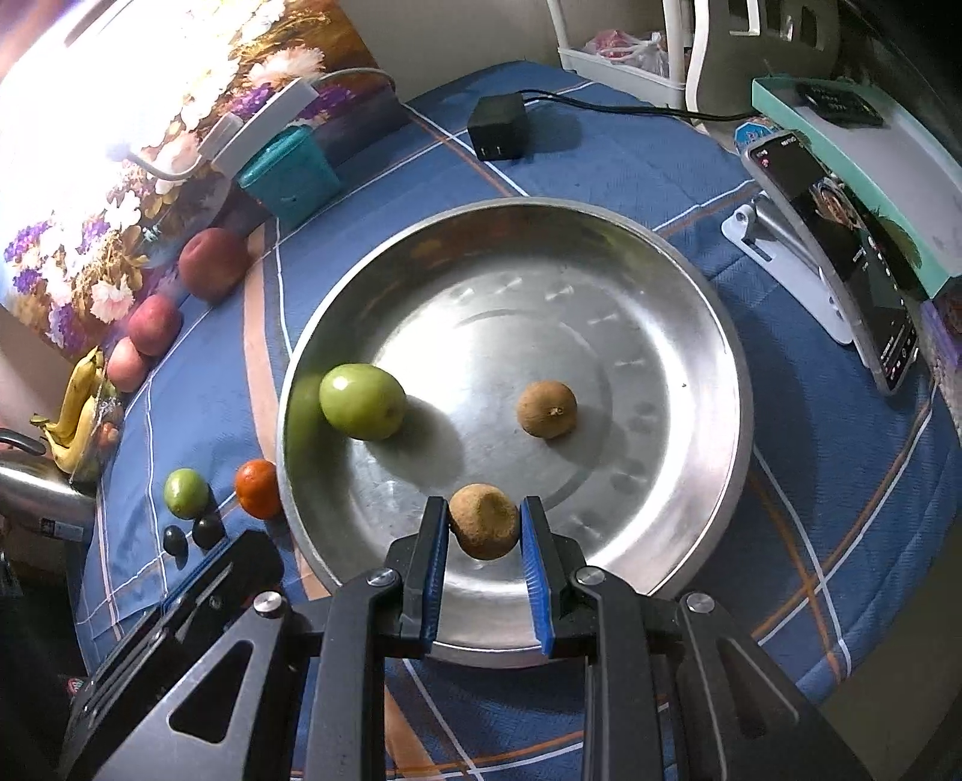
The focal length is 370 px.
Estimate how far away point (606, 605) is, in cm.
7.0
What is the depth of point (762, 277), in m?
0.163
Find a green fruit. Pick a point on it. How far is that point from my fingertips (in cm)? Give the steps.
Where the fingertips would meet: pixel (482, 514), depth ≈ 12.9 cm
Green fruit: pixel (362, 399), depth ≈ 16.7 cm
Ahead = object depth − fingertip depth = 16.7 − 12.9 = 3.8 cm
Right of the fingertips ≈ -5.6 cm
Down from the fingertips ≈ -4.3 cm
Straight-line distance = √(ahead² + right² + down²) = √(3.8² + (-5.6)² + (-4.3)²) = 8.0 cm
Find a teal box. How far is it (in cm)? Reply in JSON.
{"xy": [292, 177], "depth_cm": 25.8}
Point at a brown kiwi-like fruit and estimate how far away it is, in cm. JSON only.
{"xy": [486, 527], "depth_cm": 11.5}
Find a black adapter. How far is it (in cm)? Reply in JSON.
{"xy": [499, 118], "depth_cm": 21.4}
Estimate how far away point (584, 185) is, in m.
0.218
